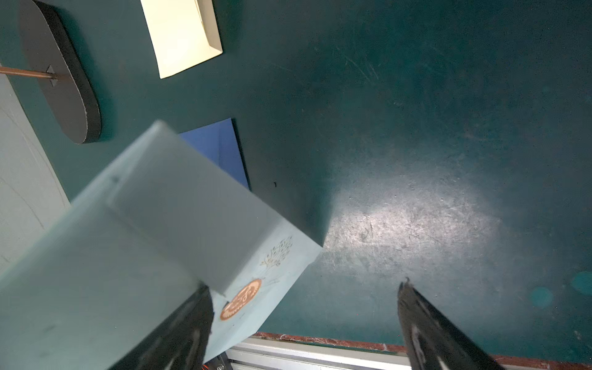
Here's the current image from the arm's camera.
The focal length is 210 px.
* **remaining stroke from fingertips to the round orange seal:** 2.5 centimeters
* **the round orange seal side-to-side offset relative to the gripper:** left 3.9 centimeters
* **wrist-cam vertical offset from the gripper axis to the round orange seal:** down 3.6 centimeters
